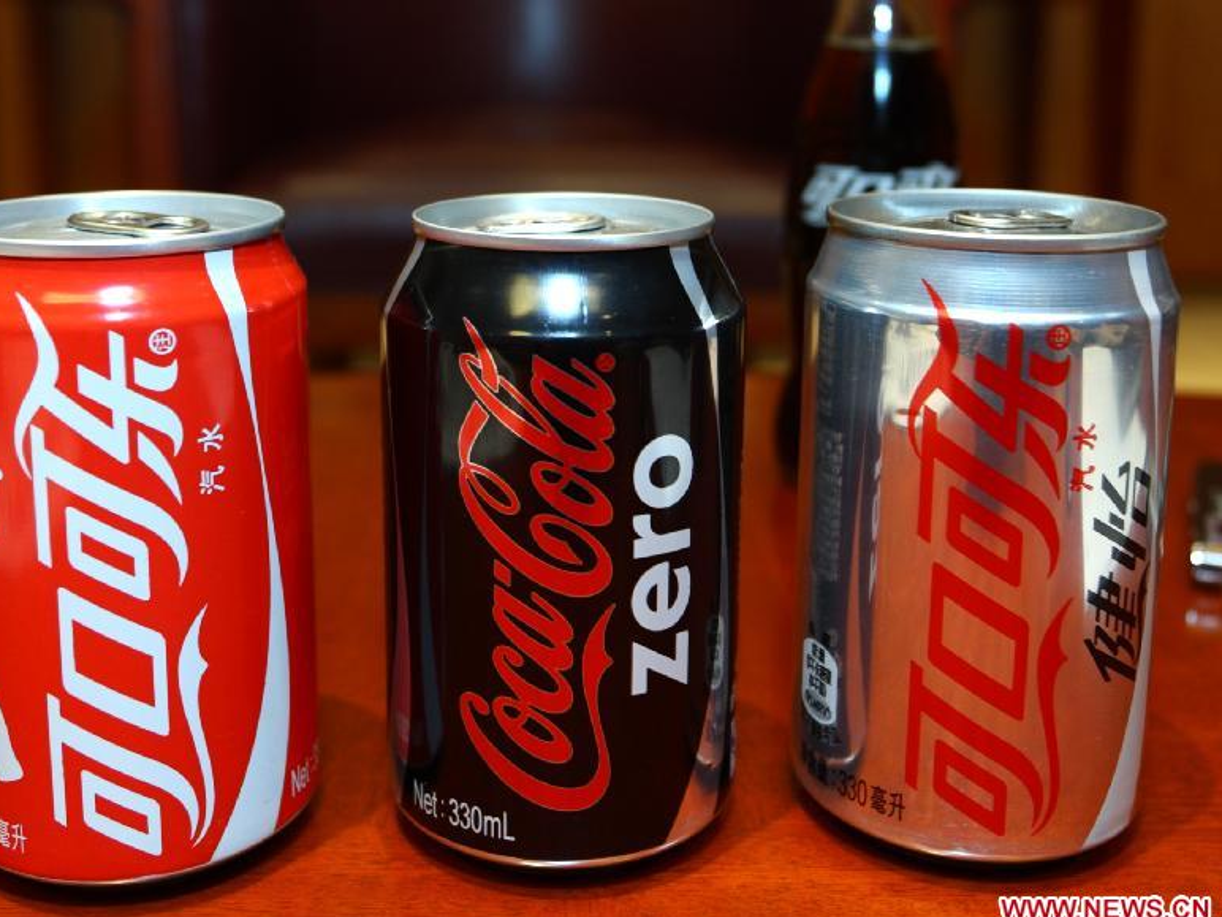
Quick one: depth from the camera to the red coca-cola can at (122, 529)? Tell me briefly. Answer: It's about 411 mm away.
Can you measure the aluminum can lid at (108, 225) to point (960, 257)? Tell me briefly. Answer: Roughly 147 mm in a straight line.
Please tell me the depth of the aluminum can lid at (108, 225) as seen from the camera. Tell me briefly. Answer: I'd estimate 430 mm.
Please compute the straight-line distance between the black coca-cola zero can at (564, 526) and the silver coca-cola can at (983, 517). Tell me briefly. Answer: Somewhere around 72 mm.
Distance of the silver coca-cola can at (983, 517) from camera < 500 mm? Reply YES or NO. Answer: YES
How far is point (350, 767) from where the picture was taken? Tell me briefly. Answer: Its depth is about 486 mm.
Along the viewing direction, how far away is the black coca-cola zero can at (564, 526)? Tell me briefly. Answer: About 416 mm.
